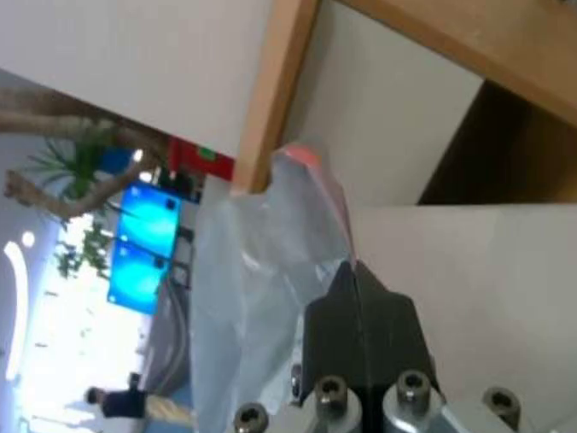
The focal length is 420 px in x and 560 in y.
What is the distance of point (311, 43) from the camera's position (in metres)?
0.33

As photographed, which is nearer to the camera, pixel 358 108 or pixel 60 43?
pixel 358 108

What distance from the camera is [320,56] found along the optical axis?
340mm

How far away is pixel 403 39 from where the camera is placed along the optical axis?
0.33m

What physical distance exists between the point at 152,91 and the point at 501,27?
1.929 feet

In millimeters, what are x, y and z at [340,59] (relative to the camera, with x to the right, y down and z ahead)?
(42, -95, 342)

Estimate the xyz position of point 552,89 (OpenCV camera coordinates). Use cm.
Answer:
(23.5, -8.5, 35.6)

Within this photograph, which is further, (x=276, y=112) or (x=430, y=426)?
(x=276, y=112)

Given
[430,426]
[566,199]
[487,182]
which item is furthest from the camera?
[487,182]

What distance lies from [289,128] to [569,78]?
28.2 centimetres

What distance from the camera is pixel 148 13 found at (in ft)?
2.31

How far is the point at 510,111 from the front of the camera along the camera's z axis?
0.63 m

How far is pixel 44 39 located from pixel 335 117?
595 mm

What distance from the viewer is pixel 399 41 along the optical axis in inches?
13.12

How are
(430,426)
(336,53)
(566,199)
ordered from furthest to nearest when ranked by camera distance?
(566,199) > (336,53) > (430,426)

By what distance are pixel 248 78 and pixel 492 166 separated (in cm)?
42.6

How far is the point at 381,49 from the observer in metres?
0.34

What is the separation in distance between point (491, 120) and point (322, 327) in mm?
654

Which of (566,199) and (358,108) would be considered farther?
(566,199)

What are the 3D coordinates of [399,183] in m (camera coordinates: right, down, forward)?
(0.110, -0.025, 0.409)

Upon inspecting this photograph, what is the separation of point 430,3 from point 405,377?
32.7cm

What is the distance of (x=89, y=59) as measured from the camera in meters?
0.75

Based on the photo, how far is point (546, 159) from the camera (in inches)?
21.09
